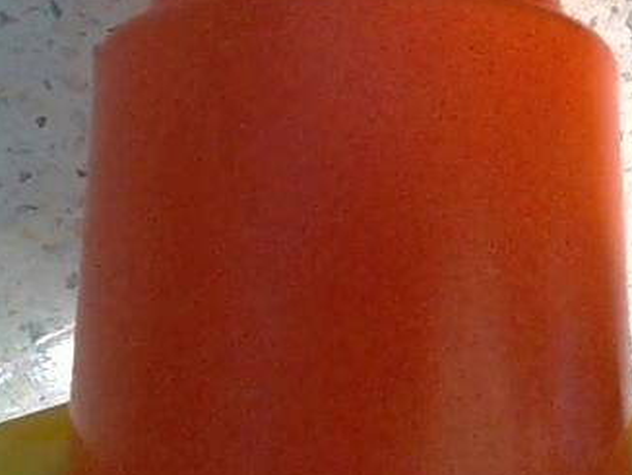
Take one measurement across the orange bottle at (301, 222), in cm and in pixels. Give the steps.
Actual size ≈ 4.5 cm
Endpoints: (88, 222), (621, 222)
Size in pixels = 621 − 88 = 533 px
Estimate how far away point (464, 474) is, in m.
0.05
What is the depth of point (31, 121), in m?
0.12
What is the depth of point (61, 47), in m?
0.11
